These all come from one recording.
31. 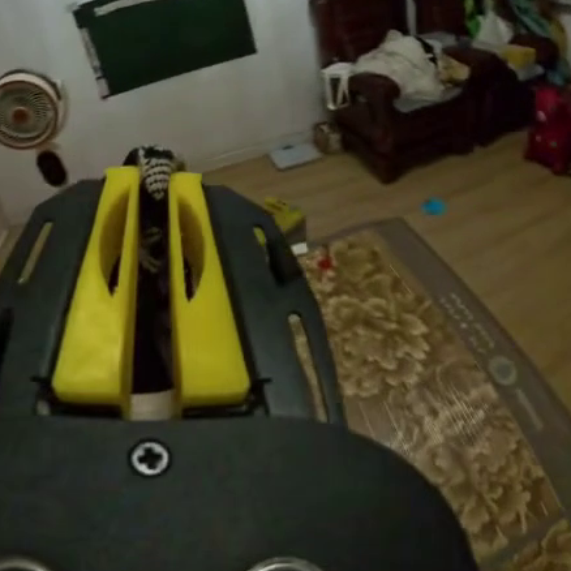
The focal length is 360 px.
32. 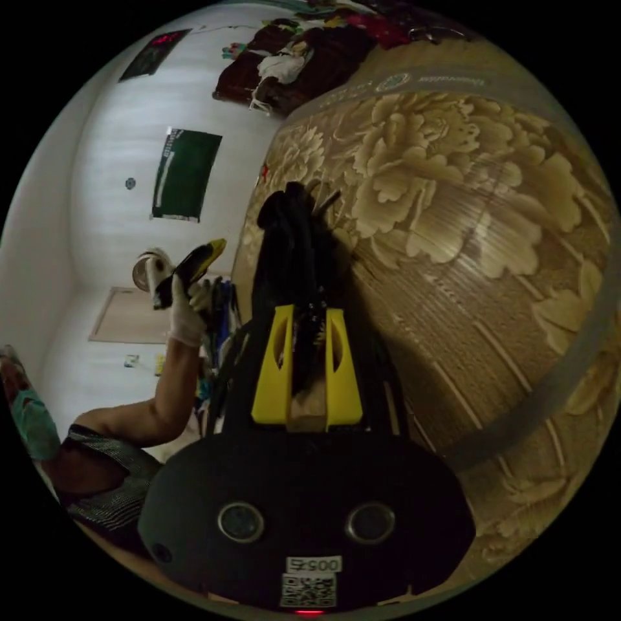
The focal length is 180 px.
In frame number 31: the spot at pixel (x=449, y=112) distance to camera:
7 feet
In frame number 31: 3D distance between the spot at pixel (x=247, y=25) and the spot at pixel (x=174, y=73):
2 feet
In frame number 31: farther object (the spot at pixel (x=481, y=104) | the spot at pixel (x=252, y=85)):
The spot at pixel (x=252, y=85)
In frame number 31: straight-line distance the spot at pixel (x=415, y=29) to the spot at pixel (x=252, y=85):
5 feet
